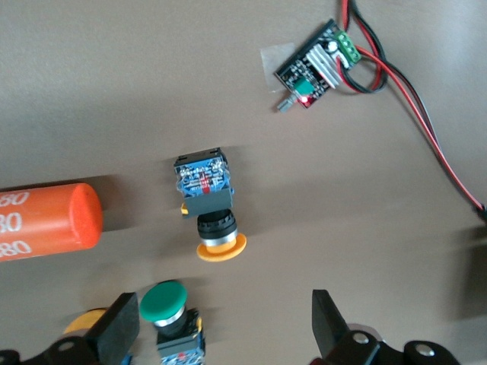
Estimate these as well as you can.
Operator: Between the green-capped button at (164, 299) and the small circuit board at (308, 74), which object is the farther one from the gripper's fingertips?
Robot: the small circuit board
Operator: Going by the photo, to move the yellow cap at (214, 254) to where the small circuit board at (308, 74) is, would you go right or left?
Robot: right
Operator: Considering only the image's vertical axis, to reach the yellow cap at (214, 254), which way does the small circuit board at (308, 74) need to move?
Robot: down
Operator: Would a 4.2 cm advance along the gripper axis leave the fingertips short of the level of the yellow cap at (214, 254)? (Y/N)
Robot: Y
